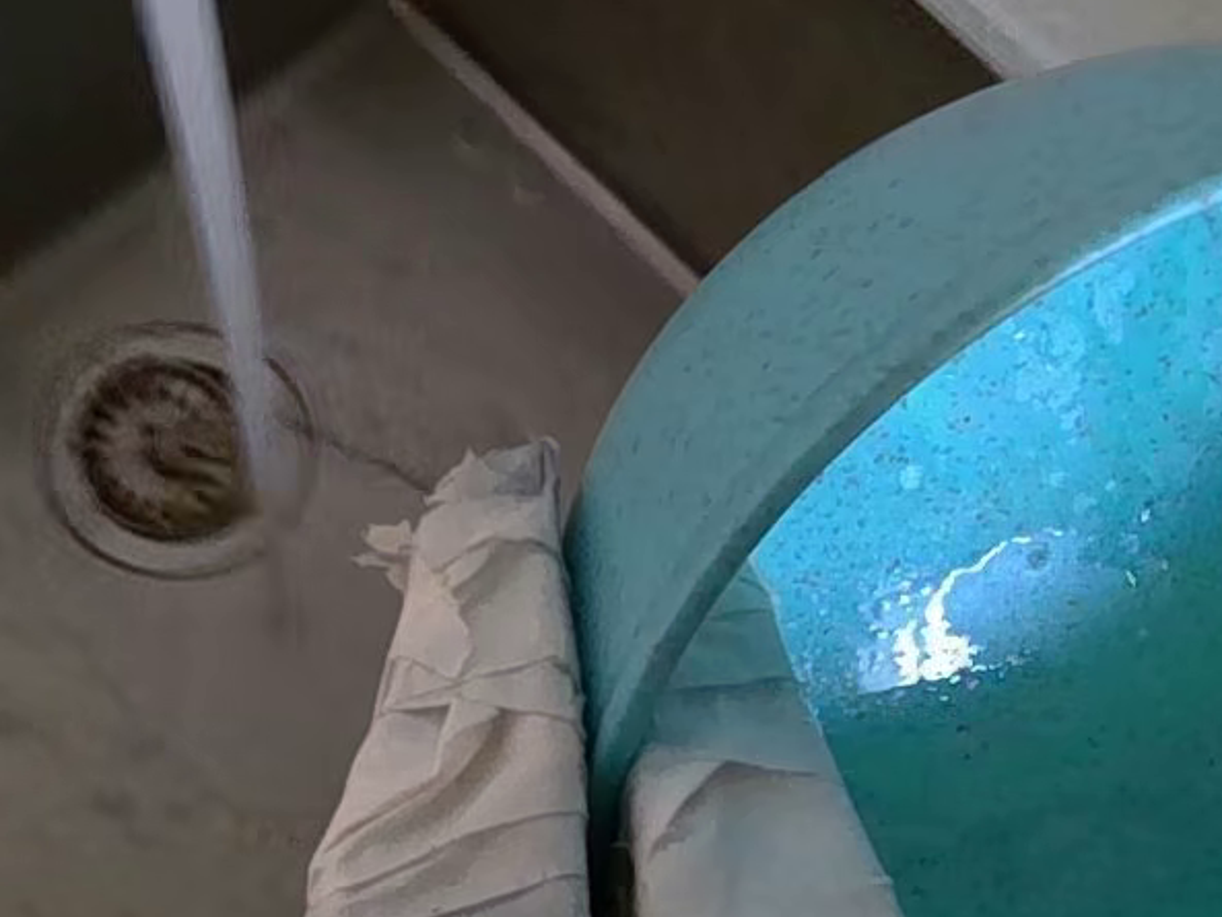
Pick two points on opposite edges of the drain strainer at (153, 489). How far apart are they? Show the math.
True span ≈ 11.4 cm
Edges: (111, 334), (176, 575)
Apparent span = √((176 − 111)² + (575 − 334)²) = 250 px
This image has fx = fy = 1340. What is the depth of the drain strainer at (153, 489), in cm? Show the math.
Depth = focal length × true span / apparent span = 1340 × 11.4 / 250 = 61.1 cm
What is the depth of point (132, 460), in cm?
58.7
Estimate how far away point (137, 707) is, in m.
0.557
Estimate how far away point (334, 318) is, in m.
0.616
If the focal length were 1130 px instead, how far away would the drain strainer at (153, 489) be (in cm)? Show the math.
Depth = focal length × true span / apparent span = 1130 × 11.4 / 250 = 51.5 cm
